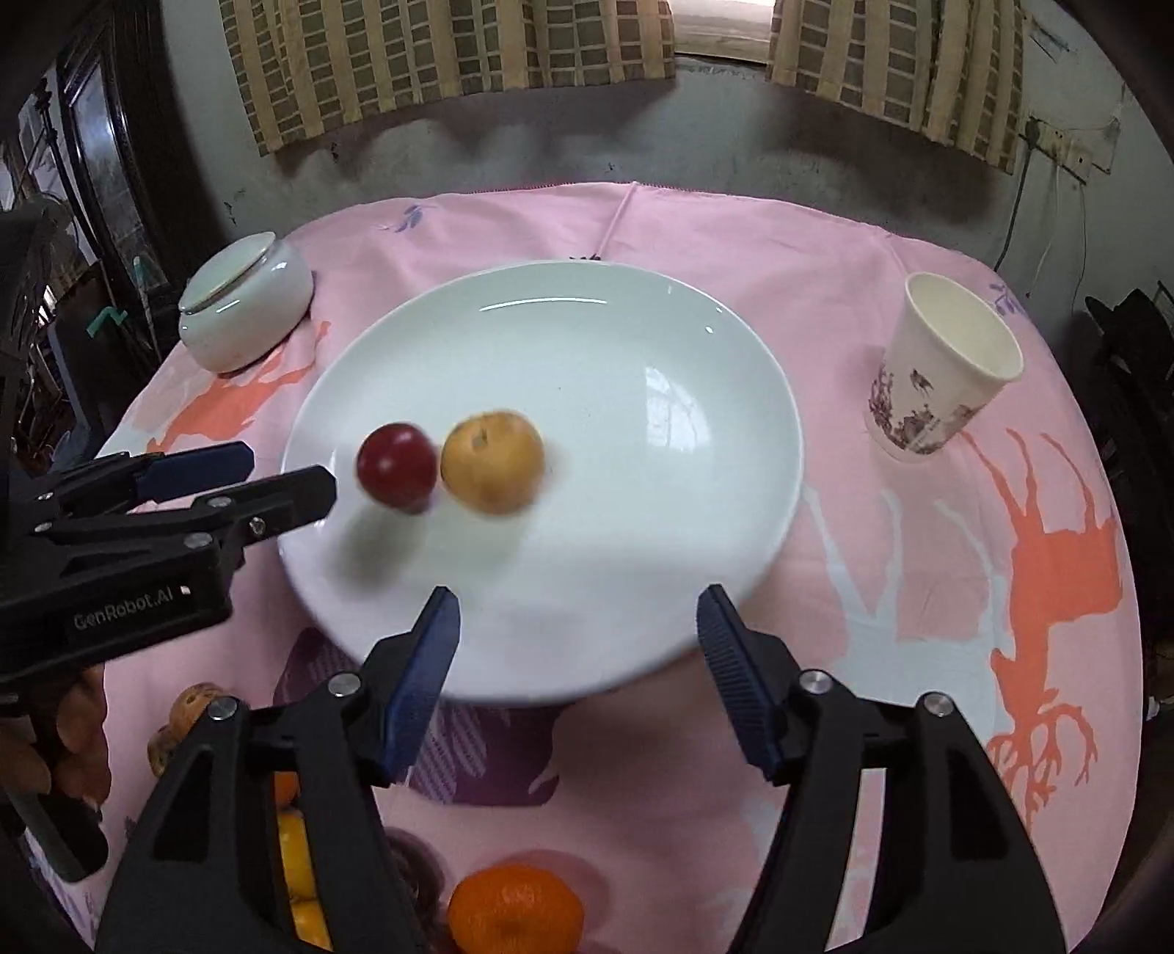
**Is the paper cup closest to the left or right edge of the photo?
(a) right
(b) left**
a

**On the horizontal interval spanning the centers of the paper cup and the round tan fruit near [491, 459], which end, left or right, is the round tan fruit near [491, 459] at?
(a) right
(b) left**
b

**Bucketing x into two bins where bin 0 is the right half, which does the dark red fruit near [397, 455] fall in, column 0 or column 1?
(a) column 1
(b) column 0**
a

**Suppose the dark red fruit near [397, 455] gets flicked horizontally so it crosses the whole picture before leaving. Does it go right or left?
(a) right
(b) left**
a

